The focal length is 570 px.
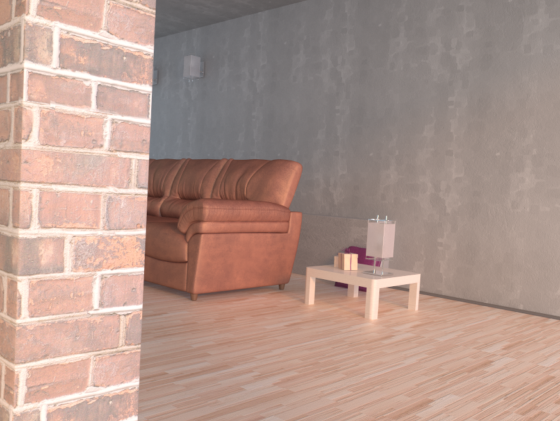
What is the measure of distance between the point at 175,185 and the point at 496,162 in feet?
8.33

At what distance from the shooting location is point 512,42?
3.96 m

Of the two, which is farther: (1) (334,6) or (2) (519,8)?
(1) (334,6)

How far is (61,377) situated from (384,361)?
6.36ft

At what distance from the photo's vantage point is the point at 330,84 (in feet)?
16.5

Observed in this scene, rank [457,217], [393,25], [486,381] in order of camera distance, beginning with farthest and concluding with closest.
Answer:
[393,25]
[457,217]
[486,381]

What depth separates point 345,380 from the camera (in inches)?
88.2

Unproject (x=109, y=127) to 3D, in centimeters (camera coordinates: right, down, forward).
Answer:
(-25, -12, 84)

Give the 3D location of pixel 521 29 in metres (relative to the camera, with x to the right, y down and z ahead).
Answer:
(1.63, -1.22, 3.92)

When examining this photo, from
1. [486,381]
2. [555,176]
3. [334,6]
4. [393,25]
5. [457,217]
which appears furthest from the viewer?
[334,6]

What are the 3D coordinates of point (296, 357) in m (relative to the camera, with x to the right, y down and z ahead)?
(0.07, 0.65, 2.50)

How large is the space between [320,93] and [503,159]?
1.78 m

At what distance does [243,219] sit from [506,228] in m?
1.82

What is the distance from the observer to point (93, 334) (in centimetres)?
84

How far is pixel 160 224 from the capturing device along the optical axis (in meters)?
3.88

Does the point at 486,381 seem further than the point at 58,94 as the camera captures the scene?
Yes

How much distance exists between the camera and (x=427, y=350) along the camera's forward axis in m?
2.77

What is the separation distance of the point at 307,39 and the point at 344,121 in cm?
90

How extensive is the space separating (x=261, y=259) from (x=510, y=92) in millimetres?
2058

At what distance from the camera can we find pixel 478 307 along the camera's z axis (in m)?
3.96

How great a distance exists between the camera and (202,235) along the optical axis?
3507mm

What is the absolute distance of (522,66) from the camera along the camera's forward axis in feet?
12.8
